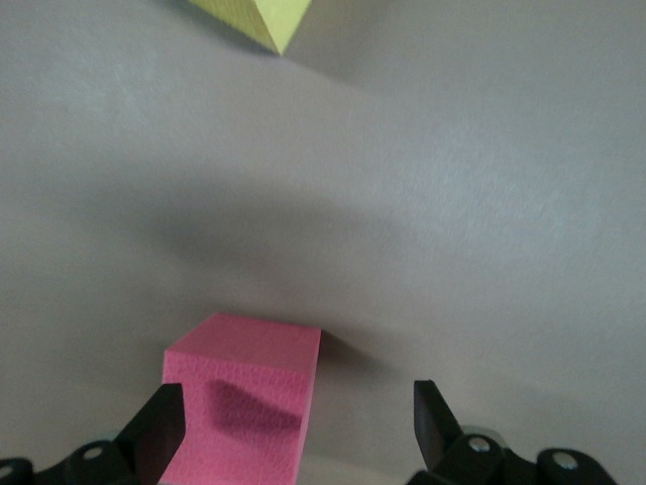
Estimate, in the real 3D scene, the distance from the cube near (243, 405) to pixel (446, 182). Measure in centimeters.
14.1 cm
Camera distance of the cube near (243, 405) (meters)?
Somewhere near 0.157 m.
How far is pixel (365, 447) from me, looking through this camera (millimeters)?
Looks like 216 mm.
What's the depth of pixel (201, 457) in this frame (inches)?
Somewhere near 6.3 in.
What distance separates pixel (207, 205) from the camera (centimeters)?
It's 20.7 cm away.
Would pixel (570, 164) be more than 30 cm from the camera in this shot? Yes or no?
no
